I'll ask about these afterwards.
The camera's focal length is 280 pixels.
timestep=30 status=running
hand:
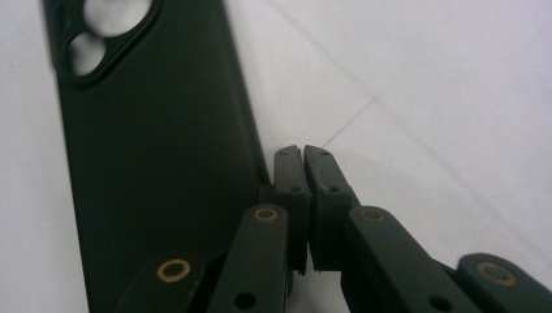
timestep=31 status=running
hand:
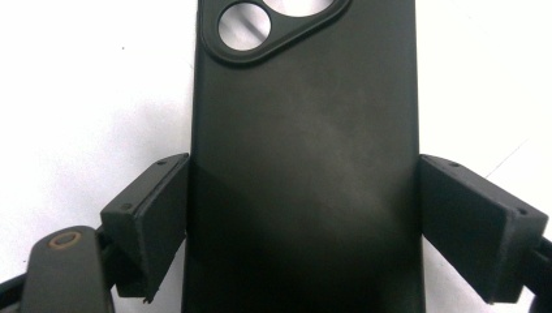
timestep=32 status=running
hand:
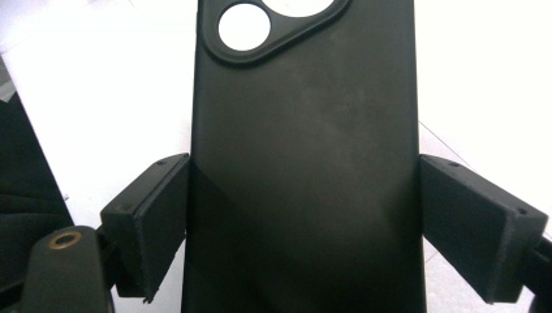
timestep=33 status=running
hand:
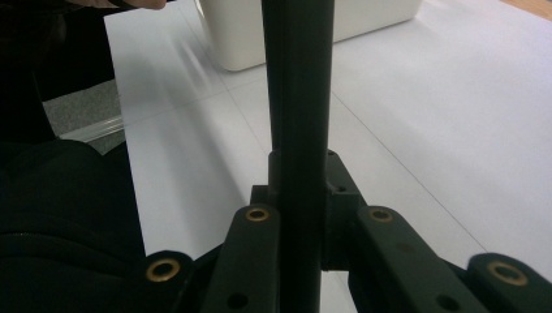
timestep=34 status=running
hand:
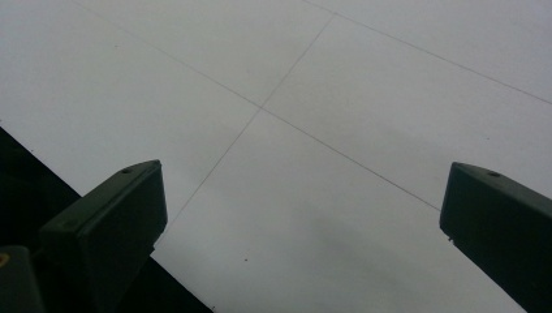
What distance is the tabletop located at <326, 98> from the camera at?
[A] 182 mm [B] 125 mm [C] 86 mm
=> [A] 182 mm
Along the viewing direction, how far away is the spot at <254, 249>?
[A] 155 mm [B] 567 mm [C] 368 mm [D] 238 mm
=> [A] 155 mm
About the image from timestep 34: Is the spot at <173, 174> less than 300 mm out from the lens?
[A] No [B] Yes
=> [B] Yes
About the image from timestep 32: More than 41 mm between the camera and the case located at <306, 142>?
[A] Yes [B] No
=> [A] Yes
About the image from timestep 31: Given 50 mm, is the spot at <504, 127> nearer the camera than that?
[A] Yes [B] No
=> [B] No
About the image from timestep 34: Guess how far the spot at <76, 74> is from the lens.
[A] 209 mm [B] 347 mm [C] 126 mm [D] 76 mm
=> [A] 209 mm
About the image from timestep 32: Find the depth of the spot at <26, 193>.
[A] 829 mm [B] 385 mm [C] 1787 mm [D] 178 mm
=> [D] 178 mm
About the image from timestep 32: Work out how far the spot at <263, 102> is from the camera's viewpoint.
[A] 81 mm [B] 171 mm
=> [A] 81 mm
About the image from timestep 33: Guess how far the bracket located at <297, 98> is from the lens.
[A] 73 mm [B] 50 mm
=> [A] 73 mm
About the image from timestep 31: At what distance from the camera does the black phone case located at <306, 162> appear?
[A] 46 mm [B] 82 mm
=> [B] 82 mm
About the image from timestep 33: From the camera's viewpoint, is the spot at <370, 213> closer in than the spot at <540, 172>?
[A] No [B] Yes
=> [B] Yes
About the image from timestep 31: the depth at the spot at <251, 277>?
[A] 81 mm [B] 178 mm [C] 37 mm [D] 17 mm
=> [A] 81 mm
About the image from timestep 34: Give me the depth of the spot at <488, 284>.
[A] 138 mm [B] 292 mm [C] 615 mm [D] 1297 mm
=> [A] 138 mm
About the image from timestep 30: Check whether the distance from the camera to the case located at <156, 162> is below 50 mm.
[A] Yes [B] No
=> [B] No
